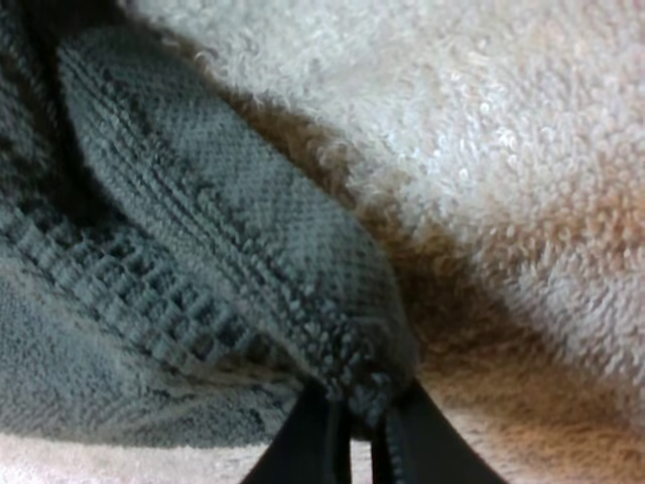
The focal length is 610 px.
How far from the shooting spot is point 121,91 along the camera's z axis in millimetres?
138

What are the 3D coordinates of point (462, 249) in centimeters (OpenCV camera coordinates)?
(2.5, 0.0, 11.7)

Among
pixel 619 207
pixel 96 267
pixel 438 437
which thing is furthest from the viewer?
pixel 96 267

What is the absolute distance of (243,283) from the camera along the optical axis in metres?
0.12

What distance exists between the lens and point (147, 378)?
0.15 meters

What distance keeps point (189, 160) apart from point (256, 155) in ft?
0.05

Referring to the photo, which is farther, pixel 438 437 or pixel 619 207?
pixel 619 207

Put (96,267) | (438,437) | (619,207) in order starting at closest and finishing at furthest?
(438,437), (619,207), (96,267)

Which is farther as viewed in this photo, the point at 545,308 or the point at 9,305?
the point at 9,305

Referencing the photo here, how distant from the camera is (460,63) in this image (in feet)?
0.35

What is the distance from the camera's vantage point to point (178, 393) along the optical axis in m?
0.15

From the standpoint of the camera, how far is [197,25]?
13.2 centimetres

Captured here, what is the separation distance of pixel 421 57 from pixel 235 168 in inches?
1.79

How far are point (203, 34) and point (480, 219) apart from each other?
0.232ft

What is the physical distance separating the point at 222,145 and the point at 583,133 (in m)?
0.07

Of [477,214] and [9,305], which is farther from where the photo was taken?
[9,305]

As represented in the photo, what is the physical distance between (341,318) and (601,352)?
0.05m

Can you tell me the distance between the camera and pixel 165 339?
14.0cm

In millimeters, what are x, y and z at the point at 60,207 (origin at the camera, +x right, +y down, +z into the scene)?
(-62, -10, 144)

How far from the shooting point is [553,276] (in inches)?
4.33

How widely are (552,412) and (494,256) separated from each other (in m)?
0.03

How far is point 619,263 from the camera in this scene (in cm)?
10.4

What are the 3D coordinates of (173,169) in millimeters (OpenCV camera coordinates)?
(-34, -18, 135)
